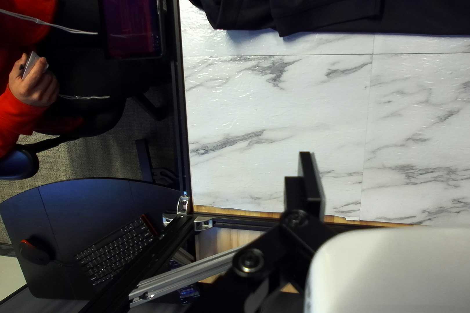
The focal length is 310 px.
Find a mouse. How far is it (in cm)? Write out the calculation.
Position in the image: (35, 251)
Edges: (19, 245), (47, 263)
Apparent size = sqrt((47 - 19)^2 + (263 - 245)^2) = 33 px
True size ≈ 9.7 cm
Distance from the camera = focal length * true size / apparent size = 310 * 9.7 / 33 = 91.1 cm
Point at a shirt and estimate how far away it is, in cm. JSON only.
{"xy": [325, 15], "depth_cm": 44.8}
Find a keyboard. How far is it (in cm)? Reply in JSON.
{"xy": [116, 249], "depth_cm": 86.3}
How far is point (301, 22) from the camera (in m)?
0.451
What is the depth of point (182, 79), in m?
0.523
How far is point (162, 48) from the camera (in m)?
0.507
